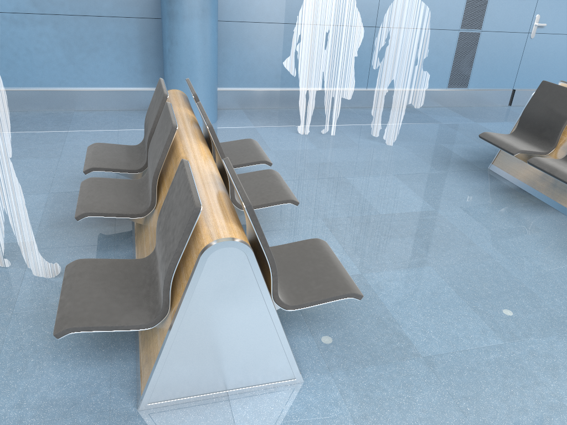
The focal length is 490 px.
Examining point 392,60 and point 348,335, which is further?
point 392,60

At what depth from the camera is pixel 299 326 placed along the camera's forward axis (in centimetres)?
259

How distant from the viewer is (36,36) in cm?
526

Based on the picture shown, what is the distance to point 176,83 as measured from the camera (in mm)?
5256

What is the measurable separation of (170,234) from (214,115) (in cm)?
381

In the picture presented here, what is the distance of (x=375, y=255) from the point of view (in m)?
3.28

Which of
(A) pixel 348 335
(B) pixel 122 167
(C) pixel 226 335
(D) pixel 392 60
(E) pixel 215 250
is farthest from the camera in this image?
(D) pixel 392 60

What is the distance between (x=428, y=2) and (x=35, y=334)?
595cm

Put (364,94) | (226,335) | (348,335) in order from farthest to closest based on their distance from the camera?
(364,94), (348,335), (226,335)

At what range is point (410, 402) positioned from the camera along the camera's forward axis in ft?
7.19

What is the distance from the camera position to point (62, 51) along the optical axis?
539 cm

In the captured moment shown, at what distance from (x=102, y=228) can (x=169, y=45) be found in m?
2.54

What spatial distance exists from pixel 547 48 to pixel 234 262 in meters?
7.09

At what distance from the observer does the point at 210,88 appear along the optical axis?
5.37m

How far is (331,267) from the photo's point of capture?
237 cm

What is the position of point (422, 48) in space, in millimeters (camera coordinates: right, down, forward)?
(1367, -1611, 4819)

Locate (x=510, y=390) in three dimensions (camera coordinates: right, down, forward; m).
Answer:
(1.06, 0.83, 2.29)

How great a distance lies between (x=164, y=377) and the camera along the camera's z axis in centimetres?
201

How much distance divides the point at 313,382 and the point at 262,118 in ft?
13.6

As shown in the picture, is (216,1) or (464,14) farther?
(464,14)

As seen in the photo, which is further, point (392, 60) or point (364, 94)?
point (364, 94)

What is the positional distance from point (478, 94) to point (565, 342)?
5.25 m

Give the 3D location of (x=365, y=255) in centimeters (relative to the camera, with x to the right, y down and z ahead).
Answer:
(55, 29, 328)
